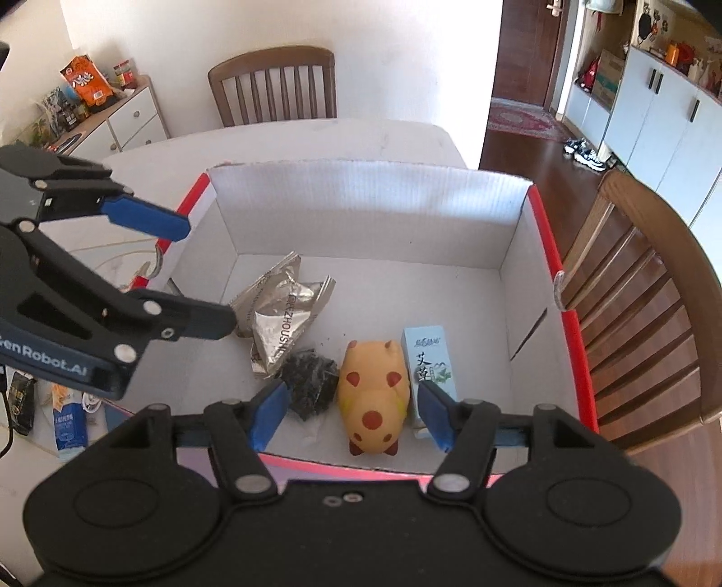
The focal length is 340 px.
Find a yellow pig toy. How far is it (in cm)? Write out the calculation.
Pixel: (372, 393)
Edges: (373, 341), (373, 454)
Span in pixels = 454 - 341 = 113 px
True span ~ 7.4 cm
Distance = focal length * true span / span in pixels = 340 * 7.4 / 113 = 22.3 cm
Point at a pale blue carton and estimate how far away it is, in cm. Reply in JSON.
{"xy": [427, 357], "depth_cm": 23.3}
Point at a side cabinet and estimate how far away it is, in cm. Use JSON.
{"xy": [131, 122], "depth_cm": 88.3}
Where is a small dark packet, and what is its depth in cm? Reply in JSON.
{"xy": [312, 384], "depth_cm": 23.3}
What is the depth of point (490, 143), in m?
1.880
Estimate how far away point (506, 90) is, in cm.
219.4
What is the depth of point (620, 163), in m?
1.597
